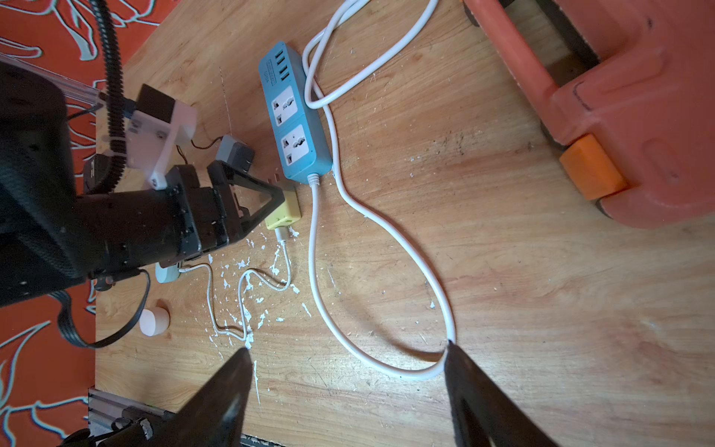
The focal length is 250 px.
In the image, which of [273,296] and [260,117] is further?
[260,117]

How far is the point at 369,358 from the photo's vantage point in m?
0.23

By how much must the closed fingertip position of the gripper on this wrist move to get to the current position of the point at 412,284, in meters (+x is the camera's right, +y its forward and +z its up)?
(0.059, 0.144, -0.008)

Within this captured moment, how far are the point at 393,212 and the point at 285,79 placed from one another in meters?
0.20

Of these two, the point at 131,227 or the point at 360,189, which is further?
the point at 360,189

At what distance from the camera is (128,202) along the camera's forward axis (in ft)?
0.61

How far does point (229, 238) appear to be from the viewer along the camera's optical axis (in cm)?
21.1

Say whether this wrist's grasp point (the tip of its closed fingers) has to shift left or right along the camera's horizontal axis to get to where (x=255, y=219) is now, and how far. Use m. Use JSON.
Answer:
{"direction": "left", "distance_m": 0.095}

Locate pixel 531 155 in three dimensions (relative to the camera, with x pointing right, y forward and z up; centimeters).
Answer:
(14.5, 19.8, 4.6)

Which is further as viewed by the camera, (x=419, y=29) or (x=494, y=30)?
(x=419, y=29)

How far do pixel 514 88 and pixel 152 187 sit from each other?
0.31m

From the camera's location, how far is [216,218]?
0.21 metres

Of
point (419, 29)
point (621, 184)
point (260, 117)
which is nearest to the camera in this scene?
point (621, 184)

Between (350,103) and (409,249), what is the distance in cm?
16.8

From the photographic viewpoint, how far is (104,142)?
662 mm

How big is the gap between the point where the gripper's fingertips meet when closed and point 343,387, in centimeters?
21.1

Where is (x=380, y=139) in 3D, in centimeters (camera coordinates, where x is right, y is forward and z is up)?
(3.3, 26.4, 7.7)

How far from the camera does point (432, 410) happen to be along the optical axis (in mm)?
224

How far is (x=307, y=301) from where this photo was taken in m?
0.30

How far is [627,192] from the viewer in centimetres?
13.5

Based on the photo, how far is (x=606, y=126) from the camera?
136mm

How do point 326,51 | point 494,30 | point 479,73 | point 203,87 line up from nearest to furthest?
point 494,30 → point 479,73 → point 326,51 → point 203,87

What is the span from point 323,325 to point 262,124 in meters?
0.27

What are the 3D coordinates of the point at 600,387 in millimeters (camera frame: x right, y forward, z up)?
(172, 171, -108)

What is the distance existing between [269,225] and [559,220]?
0.921 ft

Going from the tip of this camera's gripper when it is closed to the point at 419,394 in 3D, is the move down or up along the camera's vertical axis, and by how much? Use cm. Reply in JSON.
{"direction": "down", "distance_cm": 10.0}

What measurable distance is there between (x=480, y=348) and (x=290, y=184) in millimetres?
261
